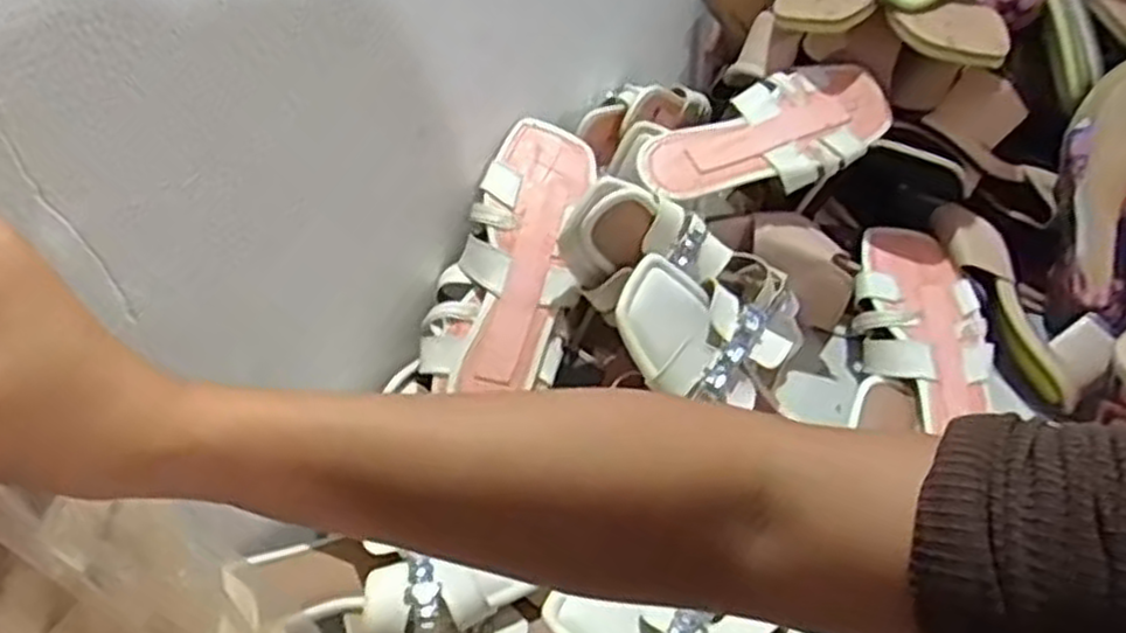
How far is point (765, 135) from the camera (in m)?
0.691
